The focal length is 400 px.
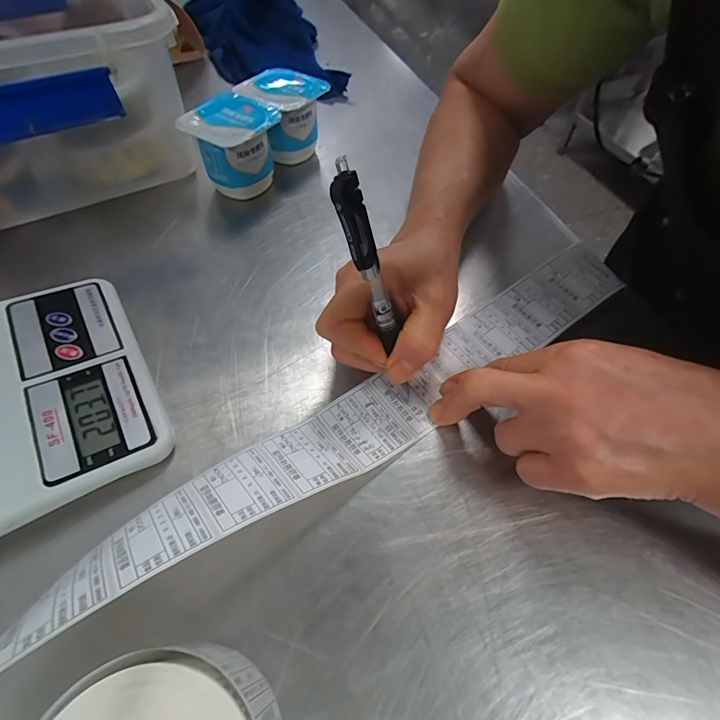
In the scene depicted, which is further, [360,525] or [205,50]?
[205,50]

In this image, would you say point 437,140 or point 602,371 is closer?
point 602,371

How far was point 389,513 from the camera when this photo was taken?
0.22 m

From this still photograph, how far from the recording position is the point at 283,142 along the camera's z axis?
0.38m

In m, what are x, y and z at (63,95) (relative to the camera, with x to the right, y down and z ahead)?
(-0.205, -0.184, 0.279)

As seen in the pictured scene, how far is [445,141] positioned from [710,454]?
0.29m

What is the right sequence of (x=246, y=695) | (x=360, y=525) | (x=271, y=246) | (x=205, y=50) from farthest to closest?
(x=205, y=50)
(x=271, y=246)
(x=360, y=525)
(x=246, y=695)

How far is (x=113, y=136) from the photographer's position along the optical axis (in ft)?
1.09

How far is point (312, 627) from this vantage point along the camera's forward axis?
7.66 inches

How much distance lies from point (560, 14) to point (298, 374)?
307mm

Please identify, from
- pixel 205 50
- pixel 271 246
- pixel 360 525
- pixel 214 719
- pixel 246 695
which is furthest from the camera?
pixel 205 50

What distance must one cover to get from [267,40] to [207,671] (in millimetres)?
658

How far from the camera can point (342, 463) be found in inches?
8.92

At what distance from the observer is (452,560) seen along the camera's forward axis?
210 mm

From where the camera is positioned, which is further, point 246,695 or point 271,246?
point 271,246

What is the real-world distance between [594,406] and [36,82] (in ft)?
1.28

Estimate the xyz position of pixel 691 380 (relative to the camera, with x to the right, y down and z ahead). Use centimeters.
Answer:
(14.4, 0.9, 17.5)

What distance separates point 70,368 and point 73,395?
1.9 centimetres

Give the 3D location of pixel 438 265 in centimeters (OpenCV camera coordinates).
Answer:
(4.8, -5.8, 24.6)

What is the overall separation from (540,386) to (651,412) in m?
0.04

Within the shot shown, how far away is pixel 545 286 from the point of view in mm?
310

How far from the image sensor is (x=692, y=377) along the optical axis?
17.6cm

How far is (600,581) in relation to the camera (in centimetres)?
20.6
